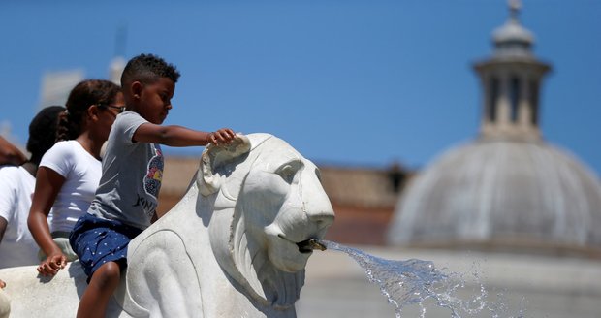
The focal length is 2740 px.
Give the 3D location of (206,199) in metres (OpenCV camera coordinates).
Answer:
(-0.33, 0.14, 9.54)

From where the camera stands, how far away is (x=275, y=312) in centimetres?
944

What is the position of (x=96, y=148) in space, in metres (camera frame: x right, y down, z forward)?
(-0.81, -0.04, 10.89)

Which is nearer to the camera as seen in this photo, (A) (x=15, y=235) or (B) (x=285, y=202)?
(B) (x=285, y=202)

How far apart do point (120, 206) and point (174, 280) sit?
0.58 metres

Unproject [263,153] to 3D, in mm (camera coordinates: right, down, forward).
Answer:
(-129, -18, 9478)

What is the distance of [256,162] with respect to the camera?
371 inches

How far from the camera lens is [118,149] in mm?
9851

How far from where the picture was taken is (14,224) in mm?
11075

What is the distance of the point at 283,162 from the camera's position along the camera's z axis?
940 cm

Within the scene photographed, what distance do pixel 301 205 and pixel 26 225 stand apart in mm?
2125

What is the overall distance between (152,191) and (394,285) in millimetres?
944

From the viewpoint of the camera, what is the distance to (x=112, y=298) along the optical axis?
31.9 ft

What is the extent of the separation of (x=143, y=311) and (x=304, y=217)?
694 millimetres

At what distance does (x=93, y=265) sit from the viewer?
31.6ft

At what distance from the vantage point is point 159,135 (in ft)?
31.3

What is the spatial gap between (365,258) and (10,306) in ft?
4.44

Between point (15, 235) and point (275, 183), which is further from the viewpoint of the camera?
point (15, 235)

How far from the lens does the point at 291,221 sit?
9.29 metres

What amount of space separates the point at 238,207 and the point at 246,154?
21cm
